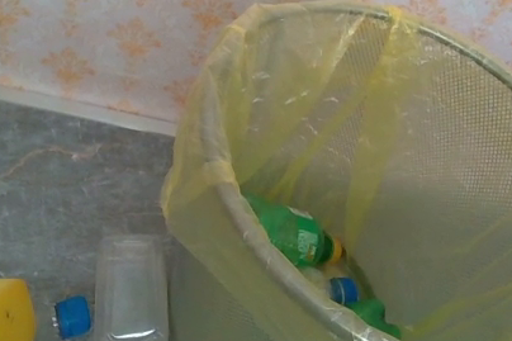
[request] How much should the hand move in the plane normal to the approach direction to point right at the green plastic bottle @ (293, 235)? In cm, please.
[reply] 2.0 to the right, 24.2 down
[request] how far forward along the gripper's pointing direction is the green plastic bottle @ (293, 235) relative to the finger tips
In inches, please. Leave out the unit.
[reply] 12.5
